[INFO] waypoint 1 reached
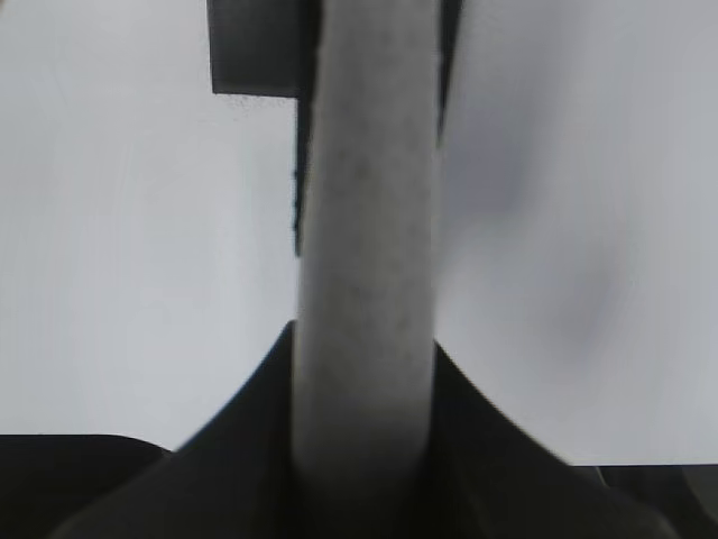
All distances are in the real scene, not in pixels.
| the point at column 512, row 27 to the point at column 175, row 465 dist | 17 cm |
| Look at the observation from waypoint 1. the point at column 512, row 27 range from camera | 18 cm |
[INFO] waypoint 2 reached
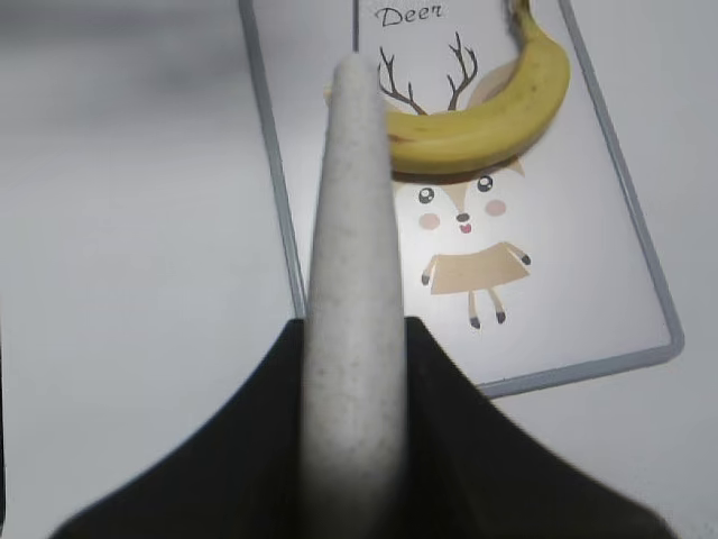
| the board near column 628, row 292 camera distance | 34 cm |
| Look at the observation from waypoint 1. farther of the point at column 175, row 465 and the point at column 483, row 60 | the point at column 483, row 60 |
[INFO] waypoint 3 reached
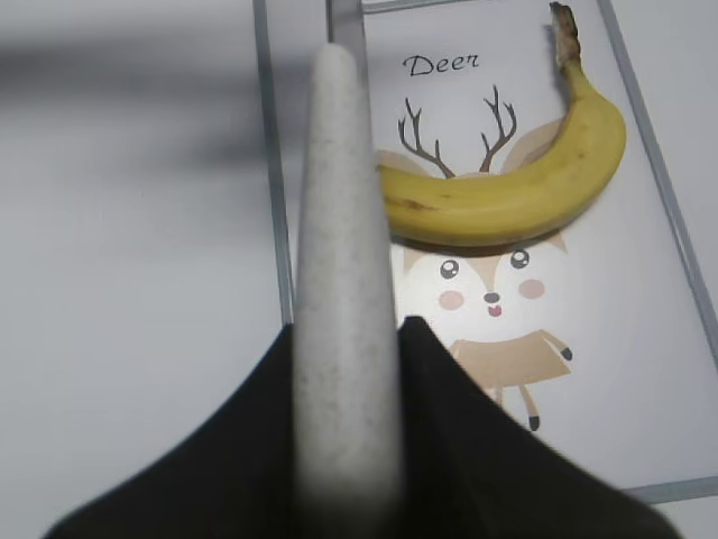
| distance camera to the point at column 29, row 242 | 33 cm |
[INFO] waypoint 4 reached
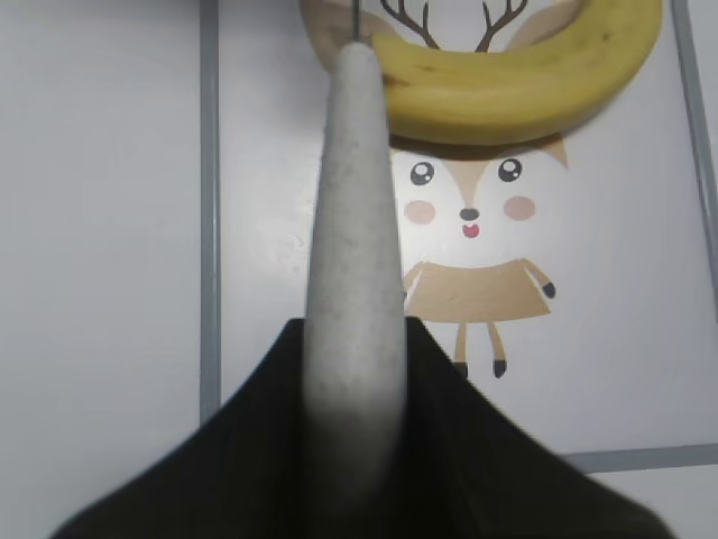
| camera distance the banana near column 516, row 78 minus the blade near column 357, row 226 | 12 cm |
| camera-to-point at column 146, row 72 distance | 25 cm |
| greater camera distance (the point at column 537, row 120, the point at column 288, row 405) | the point at column 537, row 120 |
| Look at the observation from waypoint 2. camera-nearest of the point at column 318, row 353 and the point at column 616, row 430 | the point at column 318, row 353 |
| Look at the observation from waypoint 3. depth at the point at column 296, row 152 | 33 cm |
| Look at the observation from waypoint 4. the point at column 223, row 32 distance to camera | 25 cm |
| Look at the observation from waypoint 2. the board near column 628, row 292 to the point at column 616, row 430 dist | 8 cm |
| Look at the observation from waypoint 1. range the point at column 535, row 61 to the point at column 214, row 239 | 13 cm |
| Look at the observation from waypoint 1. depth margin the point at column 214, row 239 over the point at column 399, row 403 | 15 cm |
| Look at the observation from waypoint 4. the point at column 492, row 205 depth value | 24 cm |
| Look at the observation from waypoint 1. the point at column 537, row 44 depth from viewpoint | 19 cm |
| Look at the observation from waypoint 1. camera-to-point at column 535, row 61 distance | 19 cm |
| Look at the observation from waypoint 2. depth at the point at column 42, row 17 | 39 cm |
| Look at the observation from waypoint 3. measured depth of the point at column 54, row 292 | 32 cm |
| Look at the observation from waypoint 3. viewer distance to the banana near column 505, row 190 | 28 cm |
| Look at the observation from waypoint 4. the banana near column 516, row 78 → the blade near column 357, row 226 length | 15 cm |
